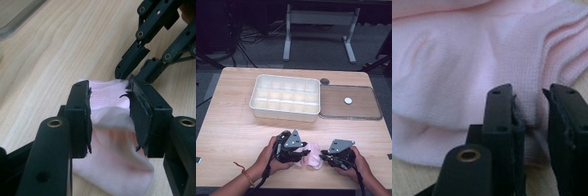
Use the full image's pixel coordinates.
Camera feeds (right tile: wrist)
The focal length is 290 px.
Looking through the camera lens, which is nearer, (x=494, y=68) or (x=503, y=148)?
(x=503, y=148)

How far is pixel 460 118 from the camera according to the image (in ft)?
0.31

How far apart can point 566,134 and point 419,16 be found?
0.233 feet

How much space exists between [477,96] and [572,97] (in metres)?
0.03

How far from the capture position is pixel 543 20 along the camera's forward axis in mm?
105

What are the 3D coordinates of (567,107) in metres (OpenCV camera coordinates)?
(0.021, 0.003, 0.077)

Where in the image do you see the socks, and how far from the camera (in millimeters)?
(445, 62), 95 millimeters

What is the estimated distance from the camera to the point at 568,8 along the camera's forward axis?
0.11 metres

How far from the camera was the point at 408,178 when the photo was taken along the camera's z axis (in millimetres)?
107

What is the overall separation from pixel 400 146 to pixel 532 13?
2.81 inches

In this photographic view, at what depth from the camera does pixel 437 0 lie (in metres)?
0.10

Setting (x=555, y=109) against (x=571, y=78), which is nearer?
(x=555, y=109)

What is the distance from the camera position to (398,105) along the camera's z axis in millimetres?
90

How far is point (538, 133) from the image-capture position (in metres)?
0.09

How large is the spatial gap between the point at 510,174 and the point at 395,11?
0.07 meters

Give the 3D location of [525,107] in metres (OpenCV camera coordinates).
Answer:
(0.011, 0.003, 0.092)

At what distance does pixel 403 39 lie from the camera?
10.2 cm

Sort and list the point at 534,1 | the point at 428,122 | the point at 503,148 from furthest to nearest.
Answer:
the point at 534,1, the point at 428,122, the point at 503,148
